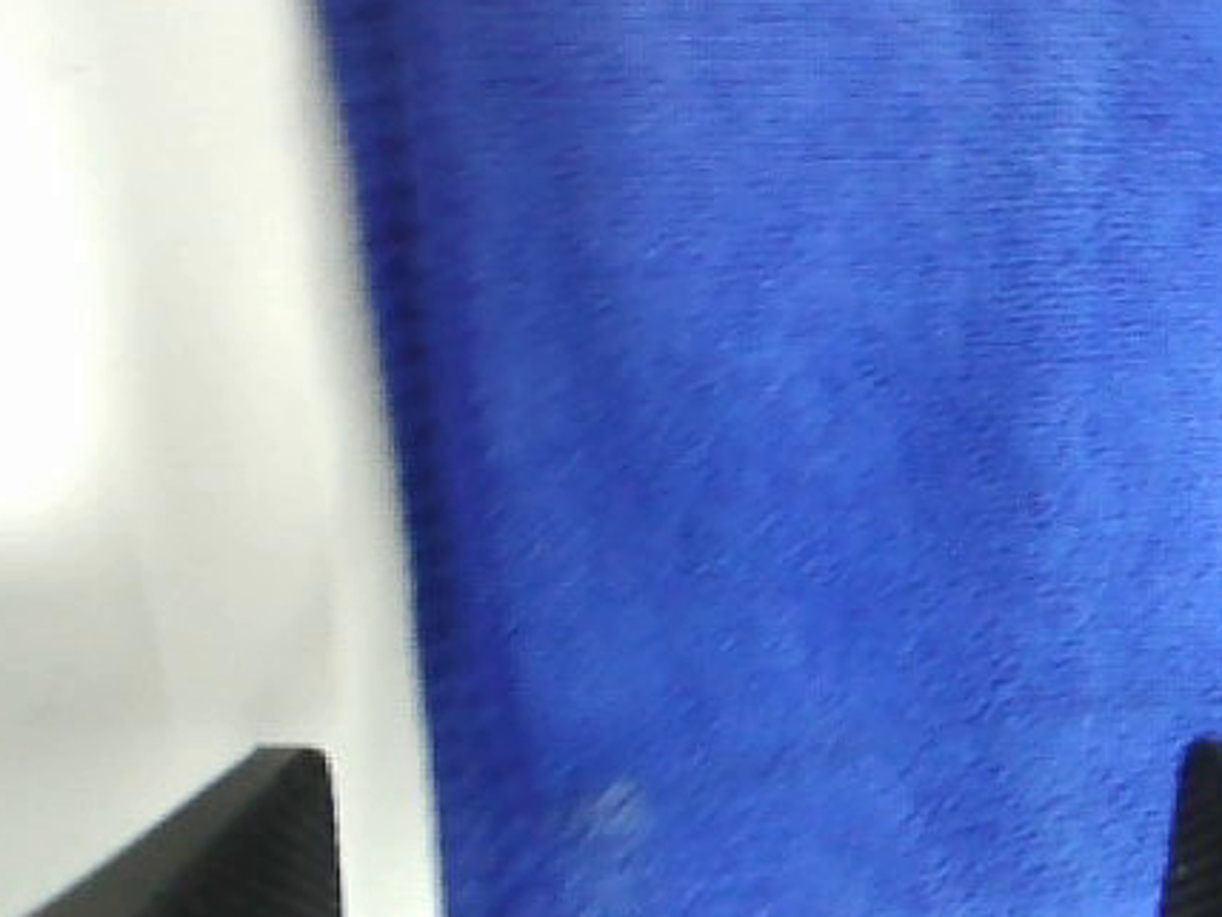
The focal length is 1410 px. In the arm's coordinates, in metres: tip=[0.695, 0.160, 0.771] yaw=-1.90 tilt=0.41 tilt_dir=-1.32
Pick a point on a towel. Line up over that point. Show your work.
Towel: at (989, 424)
Spot straight below the gripper: (633, 715)
Error right in the picture ≈ 0.044 m
Error up in the picture ≈ 0.031 m
Picture right, in the arm's axes = (cos(yaw), sin(yaw)) = (cos(-1.90), sin(-1.90)) = (-0.323, -0.946)
Picture up, in the arm's axes = (-sin(yaw), cos(yaw)) = (0.946, -0.323)
Move = error right × picture right + error up × picture up = 0.044 × (-0.323, -0.946) + 0.031 × (0.946, -0.323) = (0.015, -0.052) m
Target = tip + move = (0.695, 0.160) + (0.015, -0.052) = (0.710, 0.108) m
Length of the move = √(0.015² + (-0.052)²) = 0.054 m
Already lined up (within 0.02 m)? 0.054 ≥ 0.02, so no
